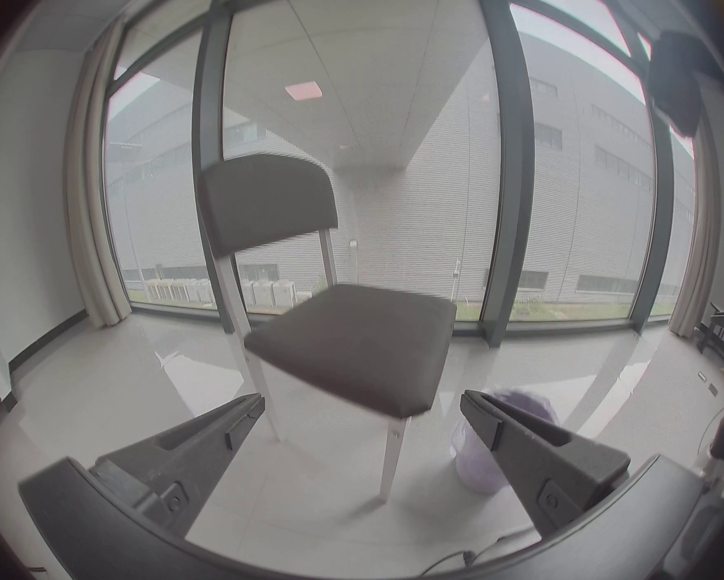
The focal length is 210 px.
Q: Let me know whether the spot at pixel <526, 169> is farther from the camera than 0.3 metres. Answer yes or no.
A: Yes
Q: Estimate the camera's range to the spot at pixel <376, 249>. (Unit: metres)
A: Around 1.025 metres
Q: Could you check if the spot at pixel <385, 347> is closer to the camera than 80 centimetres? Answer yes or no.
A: Yes
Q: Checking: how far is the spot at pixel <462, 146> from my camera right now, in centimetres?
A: Around 77.8 centimetres
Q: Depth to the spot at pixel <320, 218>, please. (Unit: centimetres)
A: Around 57.0 centimetres
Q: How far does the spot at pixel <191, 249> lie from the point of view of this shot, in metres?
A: Around 1.112 metres
